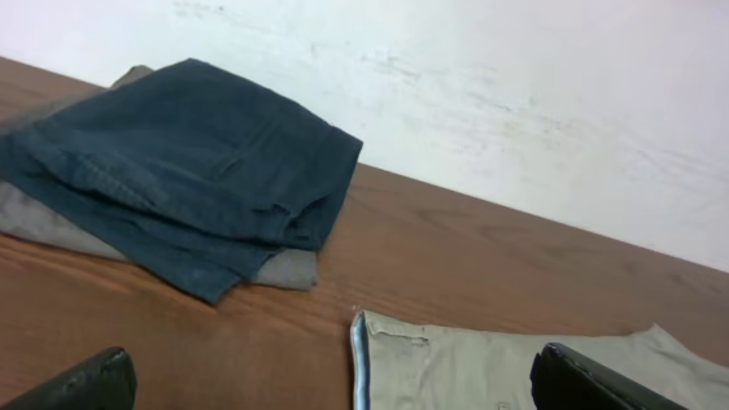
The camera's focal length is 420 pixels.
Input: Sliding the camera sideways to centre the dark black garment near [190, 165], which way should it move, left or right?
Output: Left.
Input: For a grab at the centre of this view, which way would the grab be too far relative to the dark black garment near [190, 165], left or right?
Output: Right.
